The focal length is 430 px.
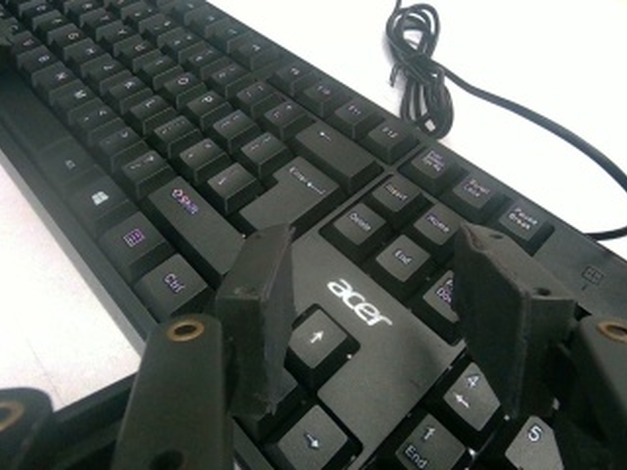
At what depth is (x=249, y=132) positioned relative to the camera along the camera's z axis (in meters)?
0.171

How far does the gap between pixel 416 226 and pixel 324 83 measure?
85 millimetres

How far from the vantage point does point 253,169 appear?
160 mm

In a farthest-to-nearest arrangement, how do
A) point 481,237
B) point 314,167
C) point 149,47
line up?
point 149,47 → point 314,167 → point 481,237

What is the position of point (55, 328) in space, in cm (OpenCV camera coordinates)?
(-8.5, 3.1, 14.5)

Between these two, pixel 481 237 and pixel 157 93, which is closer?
pixel 481 237

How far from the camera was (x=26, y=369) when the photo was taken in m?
0.137

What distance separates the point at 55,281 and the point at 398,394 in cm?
12.5

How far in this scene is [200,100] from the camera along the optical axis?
0.182 meters

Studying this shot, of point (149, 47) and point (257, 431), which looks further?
point (149, 47)

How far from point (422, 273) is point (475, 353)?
47mm

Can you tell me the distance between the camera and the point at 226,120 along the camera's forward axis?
0.570 feet

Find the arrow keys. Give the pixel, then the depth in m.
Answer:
(320, 339), 0.121 m

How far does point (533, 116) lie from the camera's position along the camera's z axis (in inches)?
5.57

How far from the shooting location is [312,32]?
0.257 meters

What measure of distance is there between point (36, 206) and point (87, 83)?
64mm

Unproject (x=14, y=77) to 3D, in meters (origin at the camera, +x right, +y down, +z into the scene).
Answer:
(-0.136, -0.072, 0.201)

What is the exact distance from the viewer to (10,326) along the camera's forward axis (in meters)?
0.146
